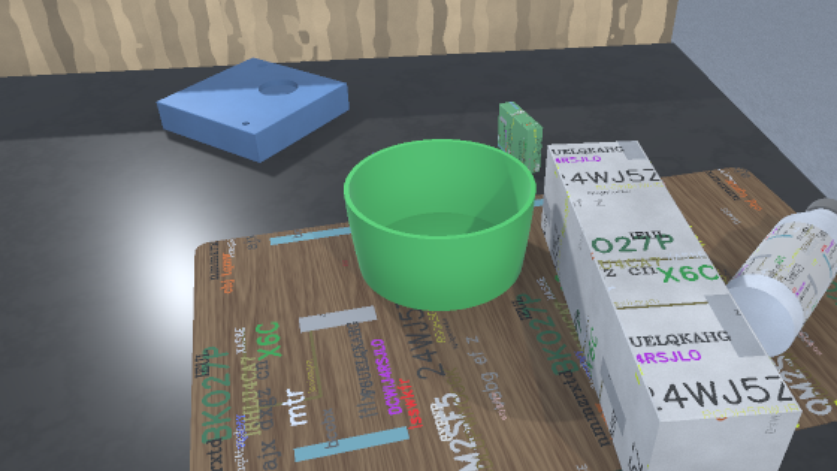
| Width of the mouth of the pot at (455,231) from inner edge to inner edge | 4.7 in |
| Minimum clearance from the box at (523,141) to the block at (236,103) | 6.3 in |
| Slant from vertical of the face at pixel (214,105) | 90° |
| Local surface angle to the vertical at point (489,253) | 4° |
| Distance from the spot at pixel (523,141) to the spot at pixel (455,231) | 4.4 in |
